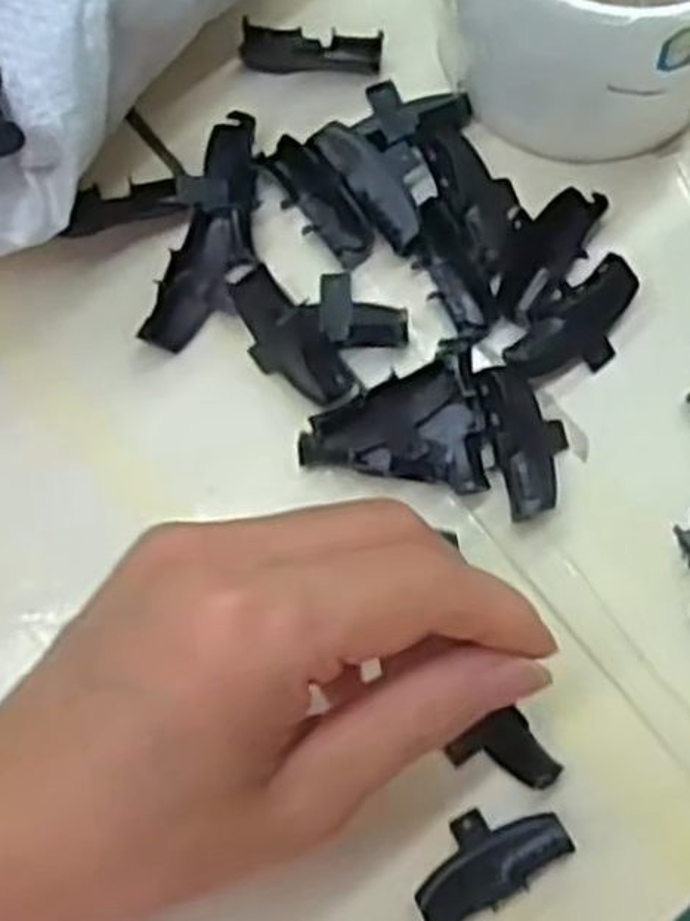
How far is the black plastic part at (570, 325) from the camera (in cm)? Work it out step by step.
Endpoints: (528, 379), (634, 272)
Physical span ≈ 4.2 cm
Span in the image = √((634 − 528)² + (379 − 272)²) = 151 px
Focal length ≈ 1090 px
Distance from the camera = focal length × physical span / span in the image = 1090 × 4.2 / 151 = 30.3 cm
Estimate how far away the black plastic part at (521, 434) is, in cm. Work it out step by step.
Endpoints: (504, 364), (550, 512)
Physical span ≈ 4.2 cm
Span in the image = √((550 − 504)² + (512 − 364)²) = 155 px
Distance from the camera = focal length × physical span / span in the image = 1090 × 4.2 / 155 = 29.5 cm
